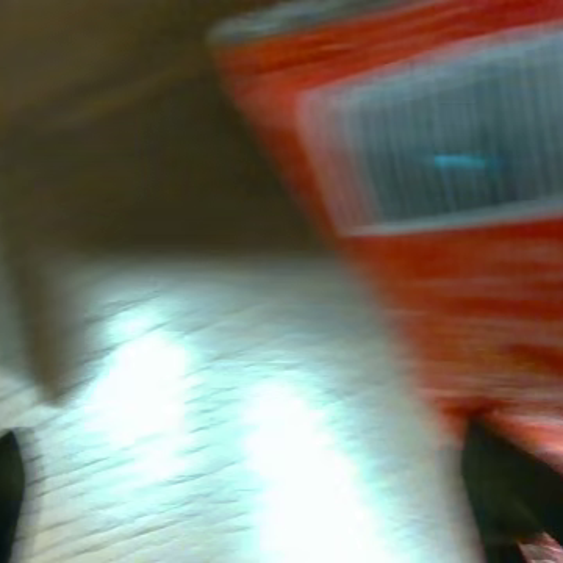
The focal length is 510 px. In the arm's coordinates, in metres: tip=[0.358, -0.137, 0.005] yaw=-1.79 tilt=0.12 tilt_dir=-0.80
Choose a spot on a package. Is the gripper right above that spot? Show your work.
Package: at (496, 135)
Where the gripper would land: (224, 413)
Gap right in the picture: about 0.048 m
Gap up in the picture: about 0.059 m
Picture right, in the arm's axes = (cos(yaw), sin(yaw)) = (cos(-1.79), sin(-1.79)) = (-0.217, -0.976)
Picture up, in the arm's axes = (-sin(yaw), cos(yaw)) = (0.976, -0.217)
Move = gap right * picture right + gap up * picture up = 0.048 * (-0.217, -0.976) + 0.059 * (0.976, -0.217) = (0.047, -0.060) m
Target = tip + move = (0.358, -0.137) + (0.047, -0.060) = (0.405, -0.197) m
Distance to move = sqrt(0.047^2 + (-0.060)^2) = 0.076 m
Lined up (within 0.02 m)? 0.076 >= 0.02, so no
